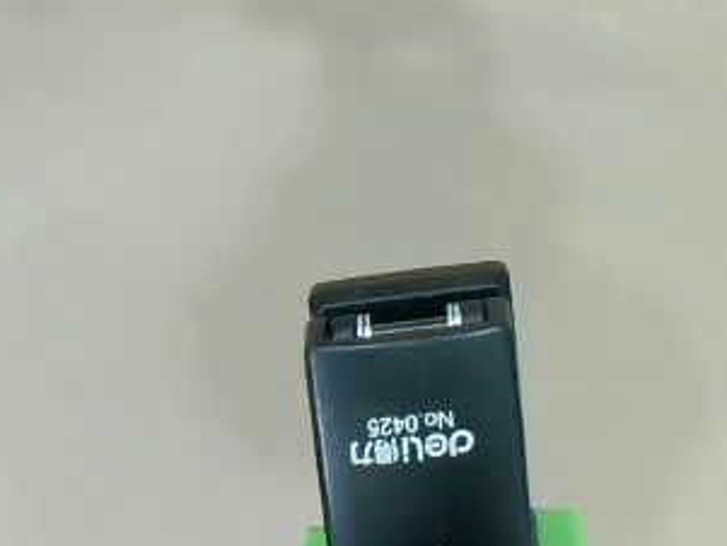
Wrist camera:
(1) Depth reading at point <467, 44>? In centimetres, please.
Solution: 31.9cm.
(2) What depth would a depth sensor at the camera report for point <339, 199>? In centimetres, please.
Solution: 33.7cm.
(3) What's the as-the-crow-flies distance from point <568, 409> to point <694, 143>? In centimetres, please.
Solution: 12.1cm.
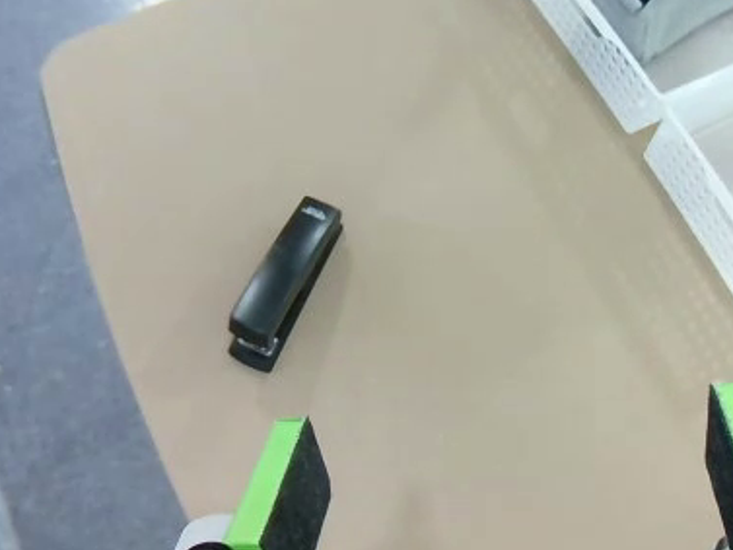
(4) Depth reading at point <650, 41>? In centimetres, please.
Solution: 56.2cm.
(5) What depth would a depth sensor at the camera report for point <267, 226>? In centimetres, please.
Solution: 51.4cm.
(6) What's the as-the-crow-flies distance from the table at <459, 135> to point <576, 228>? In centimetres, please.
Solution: 11.8cm.
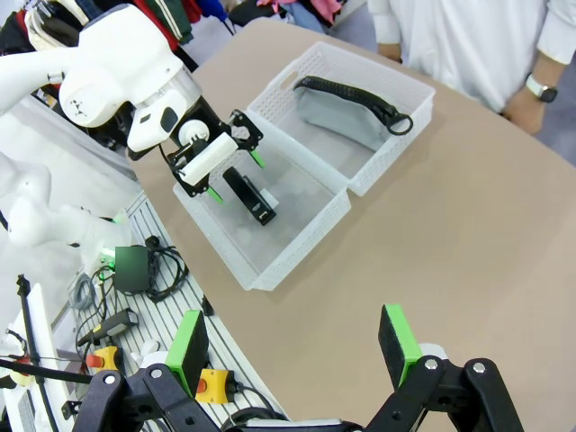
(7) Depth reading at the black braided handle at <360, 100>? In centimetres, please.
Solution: 48.0cm.
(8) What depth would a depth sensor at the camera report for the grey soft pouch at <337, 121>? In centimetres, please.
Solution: 56.4cm.
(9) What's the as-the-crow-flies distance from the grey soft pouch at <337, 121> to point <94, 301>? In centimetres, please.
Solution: 90.2cm.
